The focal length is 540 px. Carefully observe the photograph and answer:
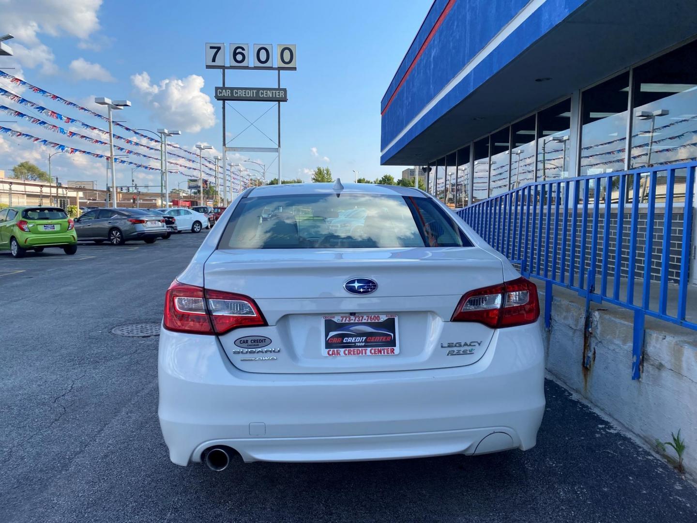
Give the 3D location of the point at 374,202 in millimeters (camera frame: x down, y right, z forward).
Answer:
(-386, 169, 3496)

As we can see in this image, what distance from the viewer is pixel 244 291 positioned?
2389 millimetres

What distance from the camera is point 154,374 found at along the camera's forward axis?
480cm

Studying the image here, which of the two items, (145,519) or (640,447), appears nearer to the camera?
(145,519)

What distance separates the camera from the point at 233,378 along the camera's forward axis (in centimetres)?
236

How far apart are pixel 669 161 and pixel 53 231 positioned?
1670 centimetres

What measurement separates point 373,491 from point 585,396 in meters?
2.12

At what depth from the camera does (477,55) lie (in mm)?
9023

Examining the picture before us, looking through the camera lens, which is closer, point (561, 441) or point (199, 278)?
point (199, 278)

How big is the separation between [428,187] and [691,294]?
20.4 meters

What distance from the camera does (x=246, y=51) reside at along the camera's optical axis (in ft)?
119

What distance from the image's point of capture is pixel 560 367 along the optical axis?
14.9ft

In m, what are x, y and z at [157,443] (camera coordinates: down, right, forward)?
(1.16, -1.22, 3.42)

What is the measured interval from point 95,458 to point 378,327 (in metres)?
2.02

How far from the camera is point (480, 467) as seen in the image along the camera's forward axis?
310 cm

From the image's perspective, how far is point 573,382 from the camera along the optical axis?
4.29 m

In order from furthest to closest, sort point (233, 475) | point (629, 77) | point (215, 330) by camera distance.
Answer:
point (629, 77)
point (233, 475)
point (215, 330)

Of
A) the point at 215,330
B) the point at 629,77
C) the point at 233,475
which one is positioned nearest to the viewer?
the point at 215,330

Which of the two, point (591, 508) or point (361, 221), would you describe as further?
point (361, 221)

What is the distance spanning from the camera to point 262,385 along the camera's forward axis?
7.67 ft

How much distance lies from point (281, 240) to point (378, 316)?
860 mm

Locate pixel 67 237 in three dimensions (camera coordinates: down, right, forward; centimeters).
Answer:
(-76, -896, 1711)

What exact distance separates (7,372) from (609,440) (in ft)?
16.3
